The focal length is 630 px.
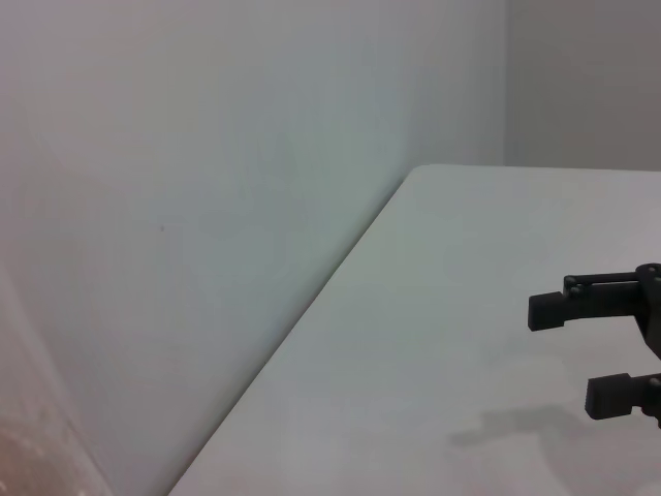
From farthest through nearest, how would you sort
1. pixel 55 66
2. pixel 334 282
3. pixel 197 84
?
pixel 334 282
pixel 197 84
pixel 55 66

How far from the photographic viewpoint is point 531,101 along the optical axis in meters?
1.10

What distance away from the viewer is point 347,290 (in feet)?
1.91

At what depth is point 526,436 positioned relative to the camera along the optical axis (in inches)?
16.38

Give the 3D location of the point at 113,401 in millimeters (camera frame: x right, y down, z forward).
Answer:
(-125, 89, 377)

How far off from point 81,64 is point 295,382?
274mm

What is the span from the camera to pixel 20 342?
31.4 cm

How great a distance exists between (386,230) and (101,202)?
1.215 feet

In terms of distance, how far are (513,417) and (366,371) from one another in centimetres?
11.3

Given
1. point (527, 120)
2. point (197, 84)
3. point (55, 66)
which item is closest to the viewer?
point (55, 66)

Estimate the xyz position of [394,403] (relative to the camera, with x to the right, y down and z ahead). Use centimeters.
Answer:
(5.1, 11.0, 45.5)

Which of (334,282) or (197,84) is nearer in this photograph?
(197,84)

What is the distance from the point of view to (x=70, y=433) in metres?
0.34

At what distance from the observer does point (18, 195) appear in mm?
304

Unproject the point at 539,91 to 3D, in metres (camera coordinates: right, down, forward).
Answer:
(0.370, -0.274, 1.087)

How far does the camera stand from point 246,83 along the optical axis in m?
0.46

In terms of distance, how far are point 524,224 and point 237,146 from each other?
1.083 feet

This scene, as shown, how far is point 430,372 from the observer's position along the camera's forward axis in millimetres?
478

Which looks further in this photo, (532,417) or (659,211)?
(659,211)

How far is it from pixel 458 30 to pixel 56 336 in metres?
0.72

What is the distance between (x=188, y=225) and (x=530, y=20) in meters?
0.83

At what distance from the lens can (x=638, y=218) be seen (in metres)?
0.63

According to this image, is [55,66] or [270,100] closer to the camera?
[55,66]
